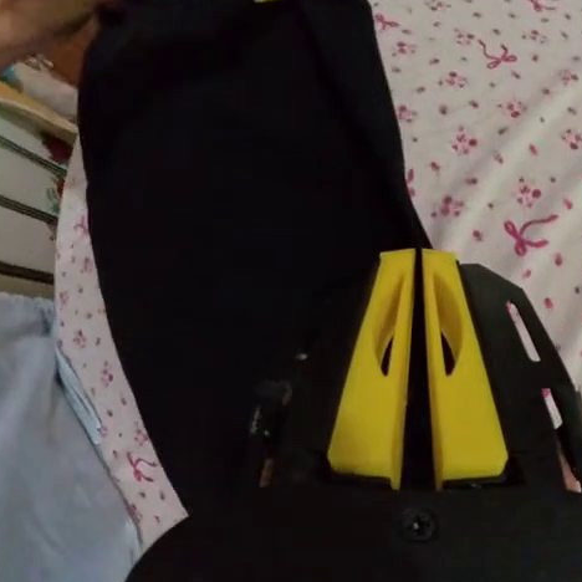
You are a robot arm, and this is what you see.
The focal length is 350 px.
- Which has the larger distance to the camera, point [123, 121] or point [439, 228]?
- point [123, 121]
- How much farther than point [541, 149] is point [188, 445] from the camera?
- 2.4 inches
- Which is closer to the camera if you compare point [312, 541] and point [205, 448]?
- point [312, 541]
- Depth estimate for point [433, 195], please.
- 7.4 inches
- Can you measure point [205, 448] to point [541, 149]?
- 11.3 inches
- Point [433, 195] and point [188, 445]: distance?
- 8.8 inches
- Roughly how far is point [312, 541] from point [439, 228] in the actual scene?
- 6.9 inches
